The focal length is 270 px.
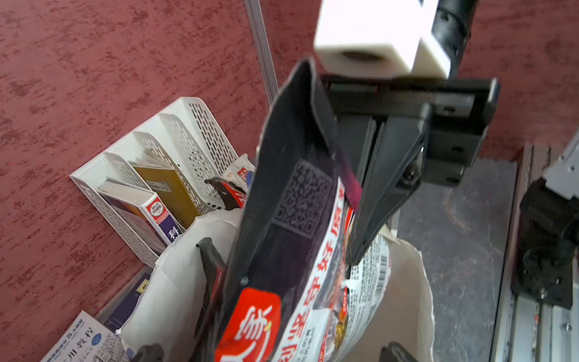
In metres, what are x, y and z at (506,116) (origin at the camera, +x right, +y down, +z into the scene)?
(0.517, -0.141, 0.710)

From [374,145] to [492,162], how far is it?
696 millimetres

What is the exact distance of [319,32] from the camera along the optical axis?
108 mm

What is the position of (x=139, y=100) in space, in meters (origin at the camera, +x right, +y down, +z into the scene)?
(-0.353, -0.176, 0.636)

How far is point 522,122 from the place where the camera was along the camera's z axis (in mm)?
700

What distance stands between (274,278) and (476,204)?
679 millimetres

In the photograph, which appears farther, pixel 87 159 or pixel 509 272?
pixel 87 159

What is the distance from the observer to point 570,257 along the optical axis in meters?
0.473

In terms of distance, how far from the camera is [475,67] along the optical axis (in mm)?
684

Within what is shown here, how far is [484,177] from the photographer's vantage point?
2.212 feet

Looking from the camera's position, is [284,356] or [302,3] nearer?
[284,356]

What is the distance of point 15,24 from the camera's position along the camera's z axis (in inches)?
17.37

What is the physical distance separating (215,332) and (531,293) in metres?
0.575

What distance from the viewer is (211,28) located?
0.774 meters

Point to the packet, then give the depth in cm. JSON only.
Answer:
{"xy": [289, 281], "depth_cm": 8.6}

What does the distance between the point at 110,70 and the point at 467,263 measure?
79.7 cm

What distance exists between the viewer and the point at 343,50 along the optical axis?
106mm

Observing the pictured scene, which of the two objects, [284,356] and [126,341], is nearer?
[284,356]
